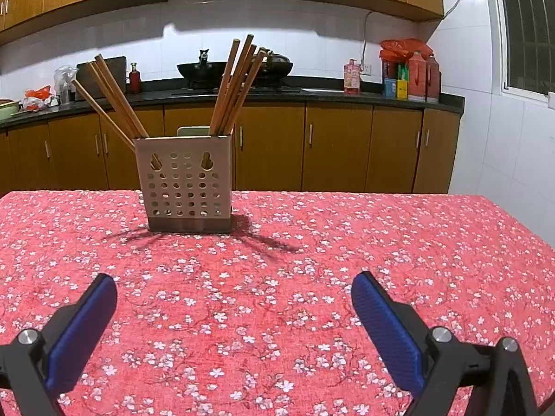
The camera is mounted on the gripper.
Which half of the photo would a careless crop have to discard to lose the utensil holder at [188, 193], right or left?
Left
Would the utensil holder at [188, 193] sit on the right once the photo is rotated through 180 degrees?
Yes
